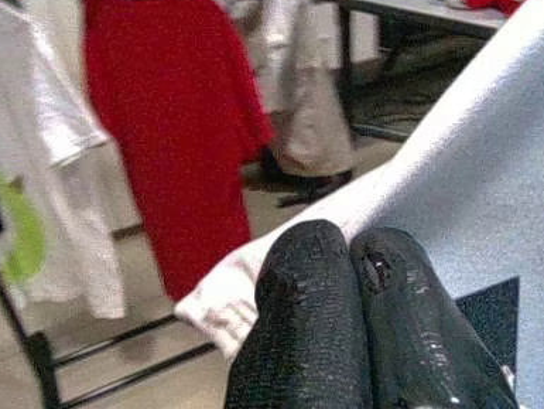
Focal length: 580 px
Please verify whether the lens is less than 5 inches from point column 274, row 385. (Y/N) Y.
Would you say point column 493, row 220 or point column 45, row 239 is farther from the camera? Point column 45, row 239.
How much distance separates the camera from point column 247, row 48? 39.6 inches.
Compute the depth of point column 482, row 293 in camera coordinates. 4.3 inches.
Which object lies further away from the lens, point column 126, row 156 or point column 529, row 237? Point column 126, row 156.
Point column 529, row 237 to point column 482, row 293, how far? 0.6 inches.
